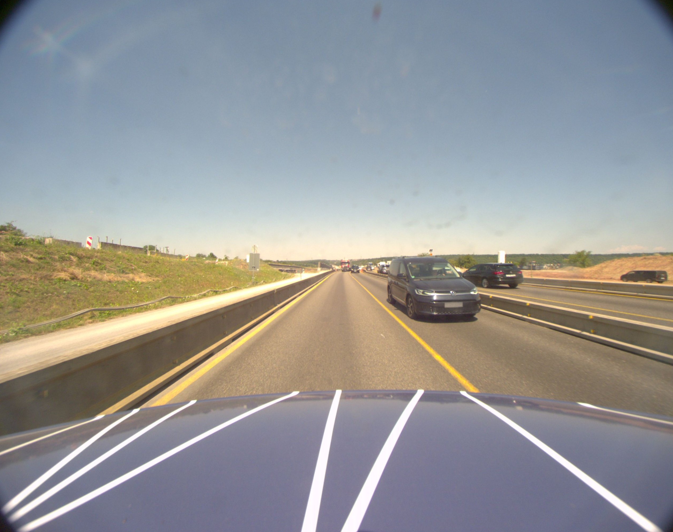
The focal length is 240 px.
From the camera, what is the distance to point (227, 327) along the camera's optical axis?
515 centimetres

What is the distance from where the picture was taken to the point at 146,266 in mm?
19687

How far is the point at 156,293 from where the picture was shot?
15621 mm

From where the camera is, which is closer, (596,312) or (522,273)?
(596,312)

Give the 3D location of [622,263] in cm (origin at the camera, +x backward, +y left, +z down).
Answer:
(-4891, -5870, -52)

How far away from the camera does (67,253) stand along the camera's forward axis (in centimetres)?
1498

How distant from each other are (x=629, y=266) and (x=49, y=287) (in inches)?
3127

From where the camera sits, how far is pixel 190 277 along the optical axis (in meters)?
22.5

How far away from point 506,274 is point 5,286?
2273 cm

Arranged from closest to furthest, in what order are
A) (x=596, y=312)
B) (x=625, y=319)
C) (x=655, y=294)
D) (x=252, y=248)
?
1. (x=625, y=319)
2. (x=596, y=312)
3. (x=655, y=294)
4. (x=252, y=248)

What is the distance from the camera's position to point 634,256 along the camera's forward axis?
160 feet

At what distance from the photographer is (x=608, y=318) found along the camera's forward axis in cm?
661

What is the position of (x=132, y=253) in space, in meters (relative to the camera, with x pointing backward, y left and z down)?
(-20.43, 17.03, -1.05)

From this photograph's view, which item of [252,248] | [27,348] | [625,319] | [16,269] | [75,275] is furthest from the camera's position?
[252,248]

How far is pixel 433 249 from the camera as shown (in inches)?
1344

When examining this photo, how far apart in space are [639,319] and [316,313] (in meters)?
9.20

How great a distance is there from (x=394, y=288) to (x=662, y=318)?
713 cm

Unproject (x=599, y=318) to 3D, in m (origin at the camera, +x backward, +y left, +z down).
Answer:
(-6.72, -7.43, 1.47)

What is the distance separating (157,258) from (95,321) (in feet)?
56.7

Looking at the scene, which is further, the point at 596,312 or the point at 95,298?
the point at 95,298

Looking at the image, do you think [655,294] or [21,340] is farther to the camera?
[655,294]

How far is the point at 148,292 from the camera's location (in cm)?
1495

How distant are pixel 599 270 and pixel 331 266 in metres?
59.2
